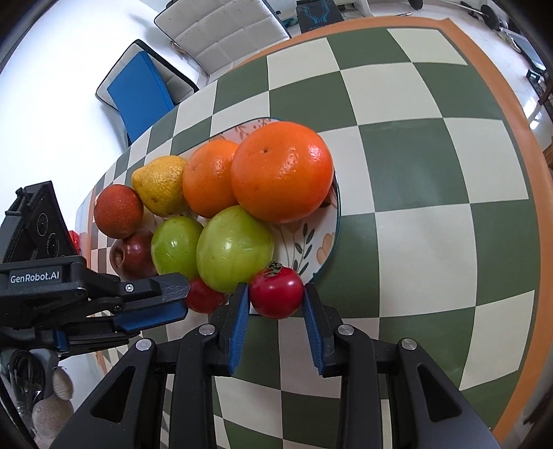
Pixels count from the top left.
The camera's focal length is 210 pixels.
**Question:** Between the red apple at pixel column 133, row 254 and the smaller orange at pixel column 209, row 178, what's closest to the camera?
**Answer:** The smaller orange is closer to the camera.

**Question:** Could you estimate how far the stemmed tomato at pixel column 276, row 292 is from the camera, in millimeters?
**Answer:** 107 mm or so.

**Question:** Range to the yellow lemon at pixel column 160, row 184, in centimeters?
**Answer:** Its depth is about 16.3 cm.

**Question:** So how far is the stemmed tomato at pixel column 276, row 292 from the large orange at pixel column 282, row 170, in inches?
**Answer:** Approximately 2.4 in.

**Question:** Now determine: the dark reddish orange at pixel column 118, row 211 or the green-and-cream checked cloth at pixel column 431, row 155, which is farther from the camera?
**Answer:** The dark reddish orange lies farther out.

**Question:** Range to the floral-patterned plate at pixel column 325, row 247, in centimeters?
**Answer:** Roughly 13.0 cm.

